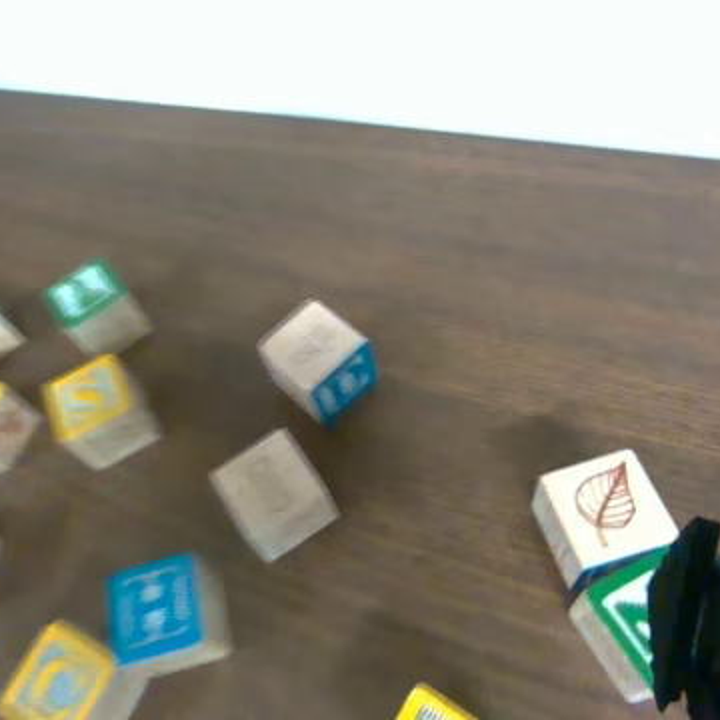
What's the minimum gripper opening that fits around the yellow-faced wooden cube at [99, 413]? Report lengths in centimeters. Roughly 3.6 centimeters
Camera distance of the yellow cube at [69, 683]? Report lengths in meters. Roughly 0.199 meters
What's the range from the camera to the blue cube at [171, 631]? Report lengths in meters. Roughly 0.202 meters
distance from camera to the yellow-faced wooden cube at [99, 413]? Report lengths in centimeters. Roughly 25.3 centimeters
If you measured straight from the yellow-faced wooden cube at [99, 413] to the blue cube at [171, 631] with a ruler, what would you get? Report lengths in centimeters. Roughly 8.9 centimeters
